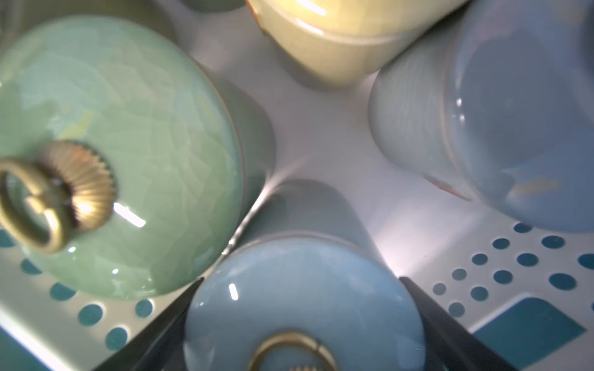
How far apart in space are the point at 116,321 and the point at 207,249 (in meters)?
0.076

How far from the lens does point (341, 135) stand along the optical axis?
0.464 ft

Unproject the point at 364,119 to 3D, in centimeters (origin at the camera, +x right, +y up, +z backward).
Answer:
(4.5, 3.6, -13.9)

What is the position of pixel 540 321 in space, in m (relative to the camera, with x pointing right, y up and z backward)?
(0.120, -0.066, -0.102)

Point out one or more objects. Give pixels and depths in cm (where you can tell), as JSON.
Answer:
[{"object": "pale-blue tea canister", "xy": [298, 298], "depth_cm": 5.9}, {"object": "slot handle", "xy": [527, 331], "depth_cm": 10.3}, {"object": "brass ring", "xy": [31, 205]}, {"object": "yellow canister", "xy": [337, 38], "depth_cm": 6.0}, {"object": "green canister", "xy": [122, 153], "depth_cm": 5.1}]

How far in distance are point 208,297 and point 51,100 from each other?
61 mm

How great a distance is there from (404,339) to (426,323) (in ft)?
0.047

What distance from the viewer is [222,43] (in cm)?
13.3

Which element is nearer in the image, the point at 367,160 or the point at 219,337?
the point at 219,337

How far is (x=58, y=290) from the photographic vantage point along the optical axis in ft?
0.284

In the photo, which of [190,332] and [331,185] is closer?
[190,332]

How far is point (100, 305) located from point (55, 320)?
13 mm

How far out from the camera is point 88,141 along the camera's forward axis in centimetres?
5.0

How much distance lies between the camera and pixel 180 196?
55mm

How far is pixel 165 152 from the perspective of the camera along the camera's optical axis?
5.2 cm

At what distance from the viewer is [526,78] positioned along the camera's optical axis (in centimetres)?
5.2

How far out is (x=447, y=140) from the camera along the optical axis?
0.067 m

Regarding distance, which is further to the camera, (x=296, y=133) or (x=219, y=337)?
(x=296, y=133)
